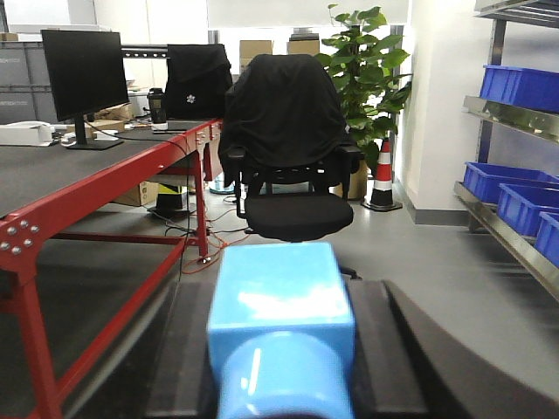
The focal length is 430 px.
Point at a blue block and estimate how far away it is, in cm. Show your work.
Location: (279, 323)
Edges: (207, 330), (355, 330)
Apparent span = 355 − 207 = 148 px
True span ≈ 2.9 cm
Distance from the camera = focal length × true span ÷ apparent span = 430 × 2.9 ÷ 148 = 8.4 cm
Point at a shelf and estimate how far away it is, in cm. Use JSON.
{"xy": [511, 120], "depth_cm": 194.0}
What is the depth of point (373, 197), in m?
3.250
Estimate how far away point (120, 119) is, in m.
2.347
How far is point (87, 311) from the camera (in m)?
1.936
